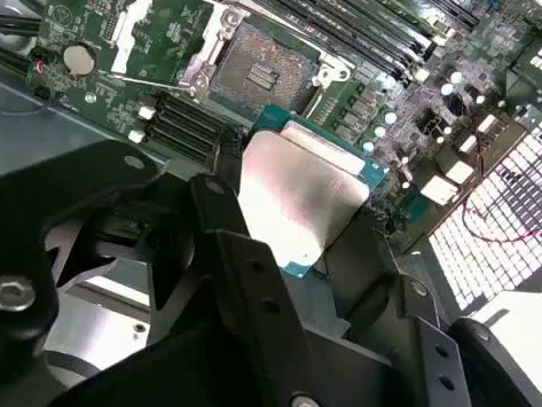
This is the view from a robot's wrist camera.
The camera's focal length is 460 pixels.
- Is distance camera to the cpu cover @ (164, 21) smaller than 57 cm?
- yes
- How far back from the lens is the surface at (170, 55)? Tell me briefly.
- I'd estimate 30.7 cm.
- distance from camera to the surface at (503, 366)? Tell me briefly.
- That's 10.0 cm.
